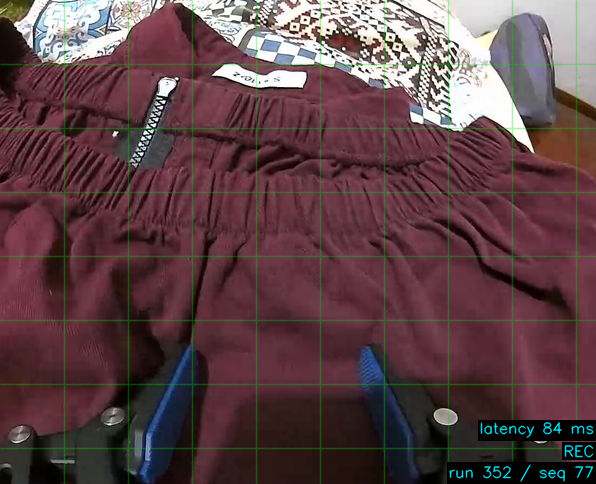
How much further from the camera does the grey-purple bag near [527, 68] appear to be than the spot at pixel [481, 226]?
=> By about 76.7 cm.
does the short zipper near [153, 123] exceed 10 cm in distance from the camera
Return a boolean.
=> True
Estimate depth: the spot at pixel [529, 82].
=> Its depth is about 92.8 cm.
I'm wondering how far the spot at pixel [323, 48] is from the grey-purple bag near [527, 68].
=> Roughly 115.6 cm.
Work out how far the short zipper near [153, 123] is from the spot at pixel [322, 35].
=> Roughly 25.3 cm in a straight line.
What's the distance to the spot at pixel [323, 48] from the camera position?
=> 28.0 cm.
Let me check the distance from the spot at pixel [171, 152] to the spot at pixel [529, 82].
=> About 133.6 cm apart.
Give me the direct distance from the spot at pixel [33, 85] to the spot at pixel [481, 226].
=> Roughly 27.2 cm in a straight line.
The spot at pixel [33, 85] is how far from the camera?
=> It's about 14.6 cm away.
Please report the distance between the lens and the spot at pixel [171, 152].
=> Its depth is about 15.9 cm.
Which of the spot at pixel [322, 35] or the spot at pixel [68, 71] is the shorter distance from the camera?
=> That's the spot at pixel [68, 71].
